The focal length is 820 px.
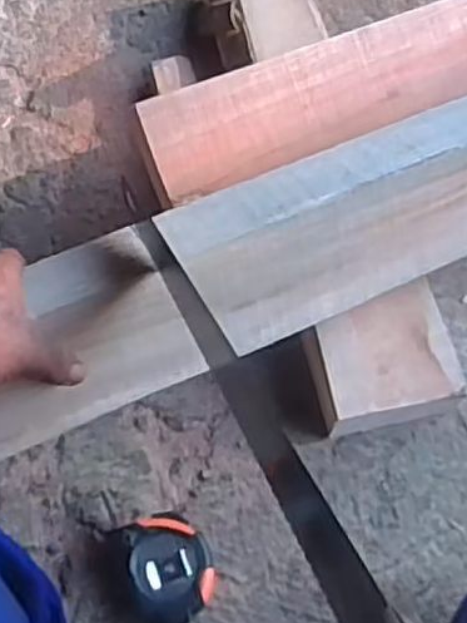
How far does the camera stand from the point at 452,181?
0.685 m

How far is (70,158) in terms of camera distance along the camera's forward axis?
34.09 inches

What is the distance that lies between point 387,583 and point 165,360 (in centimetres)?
27.1

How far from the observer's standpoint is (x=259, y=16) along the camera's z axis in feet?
2.808

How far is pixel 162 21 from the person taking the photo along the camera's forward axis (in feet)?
3.054

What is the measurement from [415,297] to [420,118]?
16.3 centimetres

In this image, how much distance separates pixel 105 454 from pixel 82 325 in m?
0.200

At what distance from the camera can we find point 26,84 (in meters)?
0.895

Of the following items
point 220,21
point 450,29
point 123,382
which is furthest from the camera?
point 220,21

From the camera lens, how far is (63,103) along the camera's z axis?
0.887 meters

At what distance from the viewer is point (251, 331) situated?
2.246 ft

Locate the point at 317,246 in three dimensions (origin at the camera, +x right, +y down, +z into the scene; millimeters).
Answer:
(67, -53, 660)

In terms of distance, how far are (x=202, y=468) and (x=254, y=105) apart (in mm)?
326

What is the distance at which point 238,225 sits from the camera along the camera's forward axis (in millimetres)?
629

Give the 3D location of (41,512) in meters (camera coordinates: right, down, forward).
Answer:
(-0.169, 0.171, 0.752)

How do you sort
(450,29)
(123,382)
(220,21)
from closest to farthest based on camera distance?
1. (123,382)
2. (450,29)
3. (220,21)

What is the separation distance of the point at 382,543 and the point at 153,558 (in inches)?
7.75

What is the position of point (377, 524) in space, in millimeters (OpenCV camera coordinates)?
(122, 177, 760)

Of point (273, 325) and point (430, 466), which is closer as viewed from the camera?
point (273, 325)

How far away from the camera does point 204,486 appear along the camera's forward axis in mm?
762

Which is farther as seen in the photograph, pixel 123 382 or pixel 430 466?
pixel 430 466

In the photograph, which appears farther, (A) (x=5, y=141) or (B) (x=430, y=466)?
(A) (x=5, y=141)

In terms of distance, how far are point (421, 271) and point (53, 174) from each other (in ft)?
1.283
